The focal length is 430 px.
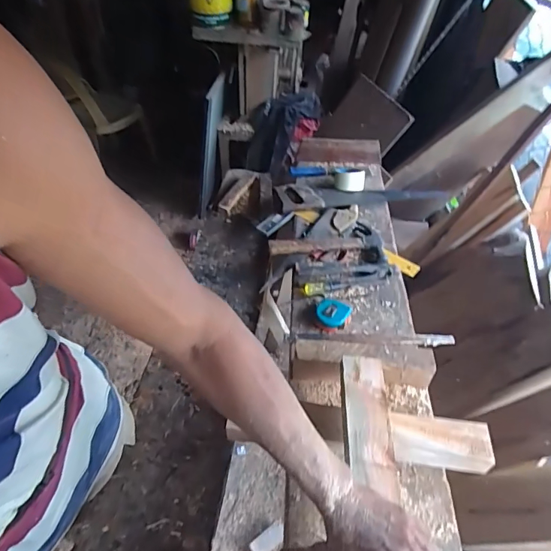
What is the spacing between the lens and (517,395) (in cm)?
115.7

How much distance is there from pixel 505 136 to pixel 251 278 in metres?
1.154

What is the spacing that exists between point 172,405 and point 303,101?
149.1 centimetres

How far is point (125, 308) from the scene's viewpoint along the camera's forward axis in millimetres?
330

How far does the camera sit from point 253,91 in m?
1.814

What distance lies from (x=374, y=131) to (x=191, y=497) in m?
1.345

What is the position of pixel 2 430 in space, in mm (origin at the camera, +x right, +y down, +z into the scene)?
(-230, 131, 362)

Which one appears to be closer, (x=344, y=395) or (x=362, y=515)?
(x=362, y=515)

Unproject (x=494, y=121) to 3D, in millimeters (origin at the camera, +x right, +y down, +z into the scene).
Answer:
(793, -556, 1557)

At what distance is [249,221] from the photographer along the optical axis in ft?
4.003

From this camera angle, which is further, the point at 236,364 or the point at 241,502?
the point at 241,502

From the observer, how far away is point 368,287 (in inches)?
38.44

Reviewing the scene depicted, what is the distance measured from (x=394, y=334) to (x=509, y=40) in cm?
163.3

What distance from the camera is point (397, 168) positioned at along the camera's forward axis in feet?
5.734

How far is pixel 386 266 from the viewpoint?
1.003 m

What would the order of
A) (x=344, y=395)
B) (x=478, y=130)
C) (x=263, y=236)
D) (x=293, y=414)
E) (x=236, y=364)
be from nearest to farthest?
(x=236, y=364)
(x=293, y=414)
(x=344, y=395)
(x=263, y=236)
(x=478, y=130)

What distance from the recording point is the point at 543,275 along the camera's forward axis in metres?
1.324

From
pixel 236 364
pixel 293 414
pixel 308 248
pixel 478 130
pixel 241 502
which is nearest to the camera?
pixel 236 364

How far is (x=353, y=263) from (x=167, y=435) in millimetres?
565

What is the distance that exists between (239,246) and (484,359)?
800 millimetres

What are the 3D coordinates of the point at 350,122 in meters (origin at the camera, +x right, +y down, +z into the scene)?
(0.291, -0.590, 1.660)

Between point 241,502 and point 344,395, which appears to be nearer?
point 344,395

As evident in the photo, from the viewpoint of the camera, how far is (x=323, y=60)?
2523 millimetres
